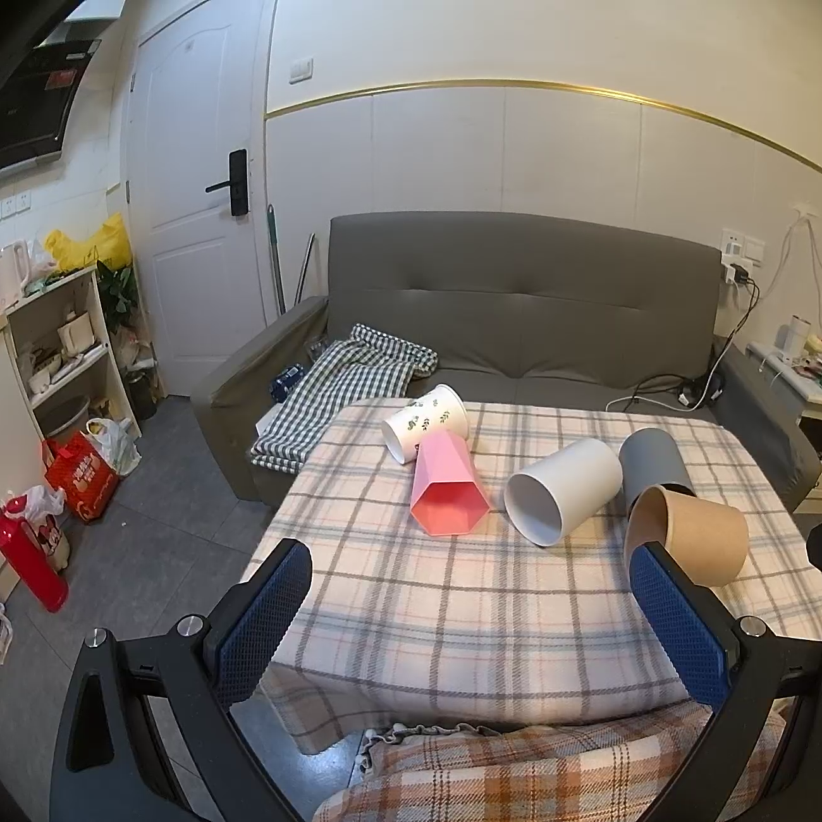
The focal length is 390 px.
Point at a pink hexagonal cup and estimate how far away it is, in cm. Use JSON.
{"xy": [450, 503], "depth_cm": 34.2}
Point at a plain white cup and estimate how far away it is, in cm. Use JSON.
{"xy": [563, 480], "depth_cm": 31.5}
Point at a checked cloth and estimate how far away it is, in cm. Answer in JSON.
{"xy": [373, 363], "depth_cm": 98.3}
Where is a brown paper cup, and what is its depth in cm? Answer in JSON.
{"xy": [703, 535], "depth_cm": 25.2}
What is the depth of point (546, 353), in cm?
105.5
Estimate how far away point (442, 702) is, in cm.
22.2
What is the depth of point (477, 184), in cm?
95.9
